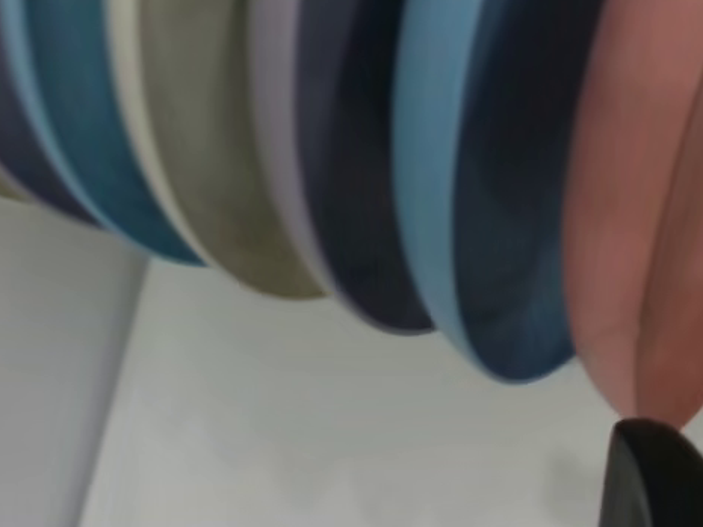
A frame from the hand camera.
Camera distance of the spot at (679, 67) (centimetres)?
14.0 centimetres.

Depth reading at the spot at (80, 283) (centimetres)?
41.0 centimetres.

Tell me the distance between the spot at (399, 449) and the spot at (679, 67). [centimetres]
27.0 centimetres.

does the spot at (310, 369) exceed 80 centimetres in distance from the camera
No.

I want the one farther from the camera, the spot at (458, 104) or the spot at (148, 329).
The spot at (148, 329).

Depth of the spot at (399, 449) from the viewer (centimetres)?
38.6 centimetres.

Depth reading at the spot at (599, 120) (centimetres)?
15.3 centimetres.

